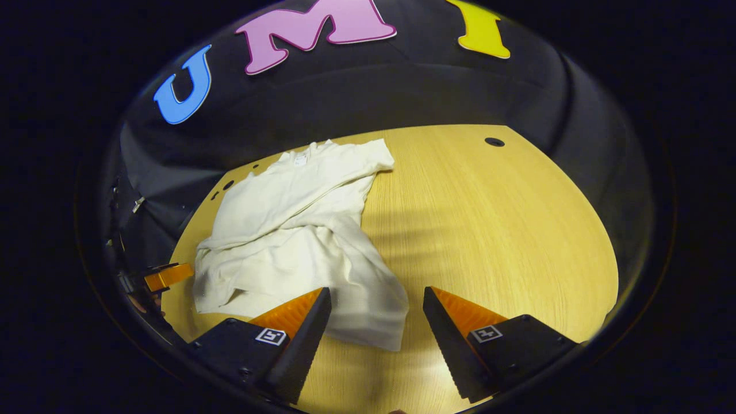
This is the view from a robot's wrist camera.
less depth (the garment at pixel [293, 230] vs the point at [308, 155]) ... The garment at pixel [293, 230]
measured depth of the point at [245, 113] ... 37.3 centimeters
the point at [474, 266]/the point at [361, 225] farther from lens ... The point at [361, 225]
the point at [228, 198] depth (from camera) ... 35.5 centimeters
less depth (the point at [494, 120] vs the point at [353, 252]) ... The point at [353, 252]
